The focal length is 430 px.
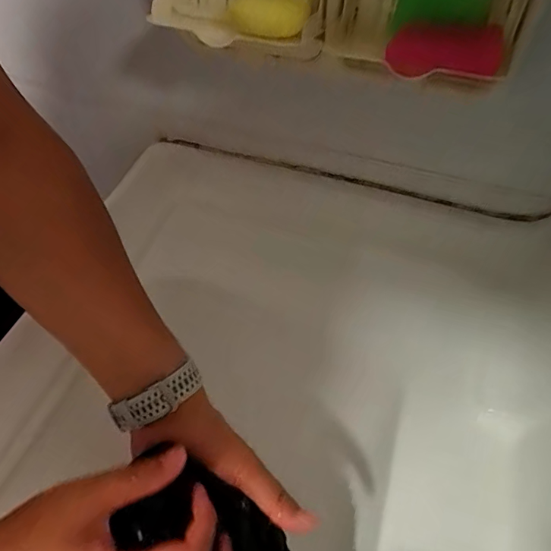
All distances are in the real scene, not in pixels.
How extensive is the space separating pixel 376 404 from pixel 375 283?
0.391 feet

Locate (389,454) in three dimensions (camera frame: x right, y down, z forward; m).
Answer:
(0.103, 0.162, 0.384)

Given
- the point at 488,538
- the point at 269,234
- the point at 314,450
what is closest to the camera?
the point at 488,538

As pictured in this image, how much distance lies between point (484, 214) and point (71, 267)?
1.275ft

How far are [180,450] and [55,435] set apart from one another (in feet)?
0.592

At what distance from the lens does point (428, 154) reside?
408 millimetres

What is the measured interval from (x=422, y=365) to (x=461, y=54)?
0.849 ft

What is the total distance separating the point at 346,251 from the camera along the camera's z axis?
448 mm

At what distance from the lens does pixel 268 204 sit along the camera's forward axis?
0.471 metres

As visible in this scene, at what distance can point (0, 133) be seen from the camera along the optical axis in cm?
26.0

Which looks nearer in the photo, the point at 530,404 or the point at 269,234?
the point at 530,404

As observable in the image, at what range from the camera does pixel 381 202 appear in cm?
44.9

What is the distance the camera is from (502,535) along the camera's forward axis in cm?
30.7

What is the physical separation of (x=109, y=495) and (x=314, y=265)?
0.961ft

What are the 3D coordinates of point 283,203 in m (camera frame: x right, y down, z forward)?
(0.009, -0.079, 0.469)

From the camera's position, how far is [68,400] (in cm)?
39.0

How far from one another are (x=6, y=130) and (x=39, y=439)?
26.9 centimetres

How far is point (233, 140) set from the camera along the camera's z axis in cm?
47.2

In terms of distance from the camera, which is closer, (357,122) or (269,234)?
(357,122)

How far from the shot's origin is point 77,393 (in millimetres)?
392

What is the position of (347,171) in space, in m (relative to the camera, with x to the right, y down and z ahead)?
(0.080, -0.115, 0.469)

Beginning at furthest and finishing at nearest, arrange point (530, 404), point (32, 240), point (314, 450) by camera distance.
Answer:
point (314, 450), point (530, 404), point (32, 240)

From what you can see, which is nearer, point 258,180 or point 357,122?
point 357,122
